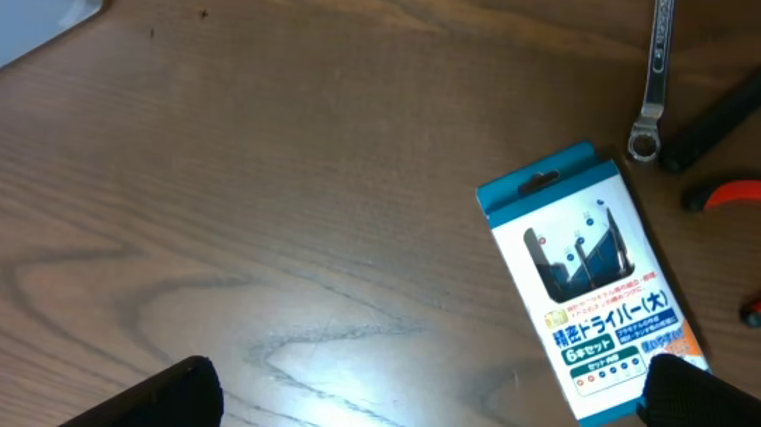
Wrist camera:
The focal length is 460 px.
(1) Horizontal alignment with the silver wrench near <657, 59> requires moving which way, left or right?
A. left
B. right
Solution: B
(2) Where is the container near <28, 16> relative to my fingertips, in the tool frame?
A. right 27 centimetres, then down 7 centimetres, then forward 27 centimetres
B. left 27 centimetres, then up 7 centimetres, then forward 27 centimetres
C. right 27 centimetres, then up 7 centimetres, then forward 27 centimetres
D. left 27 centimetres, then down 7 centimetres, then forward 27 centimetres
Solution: B
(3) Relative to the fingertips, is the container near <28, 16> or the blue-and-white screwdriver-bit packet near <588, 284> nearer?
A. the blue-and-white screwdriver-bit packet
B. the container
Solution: A
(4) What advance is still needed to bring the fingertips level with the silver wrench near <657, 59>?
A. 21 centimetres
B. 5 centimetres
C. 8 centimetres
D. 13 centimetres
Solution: A
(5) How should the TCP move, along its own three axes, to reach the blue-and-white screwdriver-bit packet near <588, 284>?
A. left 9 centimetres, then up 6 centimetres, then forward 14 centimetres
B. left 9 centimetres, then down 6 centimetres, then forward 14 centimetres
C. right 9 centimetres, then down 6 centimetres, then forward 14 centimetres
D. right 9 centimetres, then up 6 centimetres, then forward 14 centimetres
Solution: C
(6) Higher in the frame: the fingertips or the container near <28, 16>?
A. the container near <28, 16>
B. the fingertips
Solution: A
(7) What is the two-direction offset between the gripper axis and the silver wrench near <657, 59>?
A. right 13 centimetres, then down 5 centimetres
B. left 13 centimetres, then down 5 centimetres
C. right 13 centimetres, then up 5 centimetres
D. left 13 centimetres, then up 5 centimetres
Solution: C
